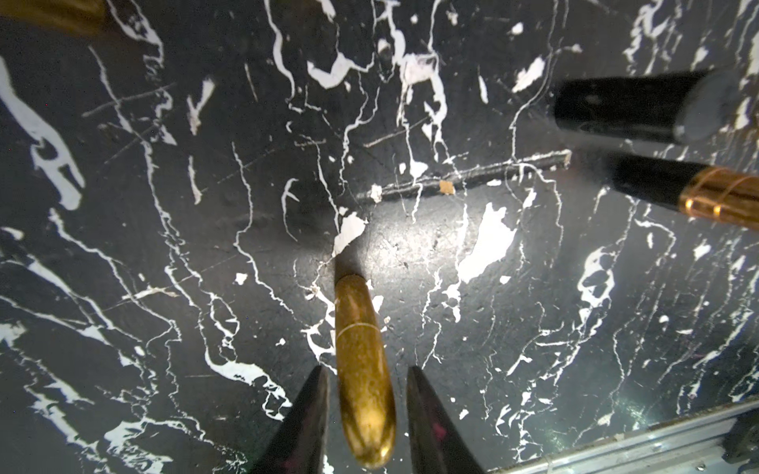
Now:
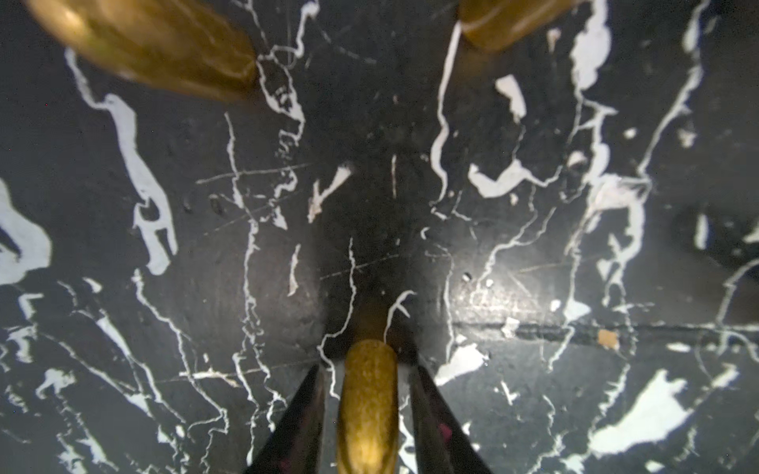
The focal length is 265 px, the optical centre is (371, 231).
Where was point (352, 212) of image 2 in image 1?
[226, 119]
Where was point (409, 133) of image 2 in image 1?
[252, 42]
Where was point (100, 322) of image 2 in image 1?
[32, 267]
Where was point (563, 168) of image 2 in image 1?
[375, 54]
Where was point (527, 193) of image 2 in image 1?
[356, 79]
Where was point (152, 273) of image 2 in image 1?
[67, 209]
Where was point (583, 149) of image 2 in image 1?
[385, 37]
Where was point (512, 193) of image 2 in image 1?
[345, 81]
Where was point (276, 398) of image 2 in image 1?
[214, 298]
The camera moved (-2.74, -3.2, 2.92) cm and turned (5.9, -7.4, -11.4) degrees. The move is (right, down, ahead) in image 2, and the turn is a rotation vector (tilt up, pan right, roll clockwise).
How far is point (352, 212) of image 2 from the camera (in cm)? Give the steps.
In image 1: (226, 119)
Lens distortion: small
With the camera's turn undone = (226, 119) rotated by (-5.9, 7.4, 11.4) degrees = (292, 134)
Parallax in y = 134 - 212 = -78 px
Pixels from centre = 134 - 231 = -97 px
Depth = (focal length · move down - pixels from centre · move ahead) / parallax = (265 · (-3.2) - (-97) · 2.92) / (-78) = (-848 - (-283.24)) / (-78) = -564.76 / (-78) = 7.2 cm
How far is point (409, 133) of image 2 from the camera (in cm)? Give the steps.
In image 1: (252, 42)
Lens distortion: small, but non-square pixels can throw off triangulation
Estimated depth ≈ 7.2 cm
